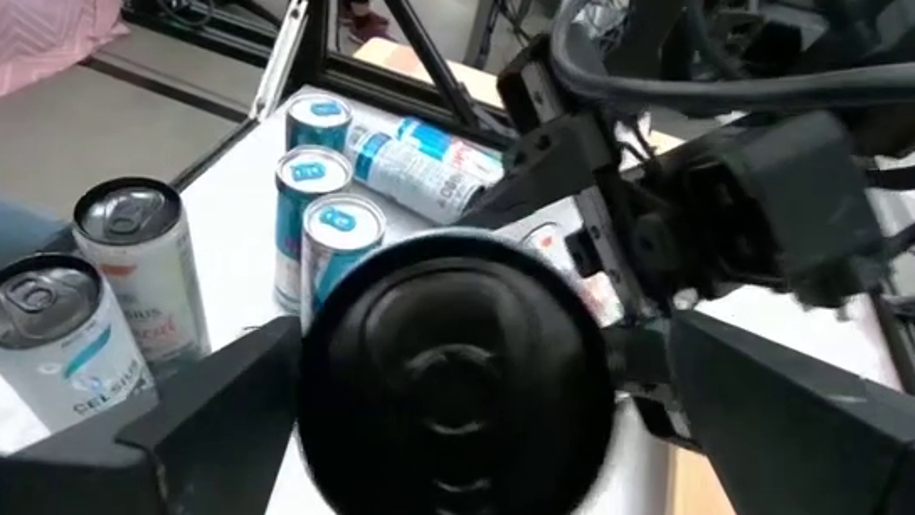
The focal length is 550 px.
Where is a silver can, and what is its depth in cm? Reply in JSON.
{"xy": [433, 189], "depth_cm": 53.5}
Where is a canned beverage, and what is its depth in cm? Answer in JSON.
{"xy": [49, 329], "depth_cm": 24.0}
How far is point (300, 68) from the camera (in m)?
0.688
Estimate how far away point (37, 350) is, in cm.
23.4
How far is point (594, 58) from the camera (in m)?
0.204
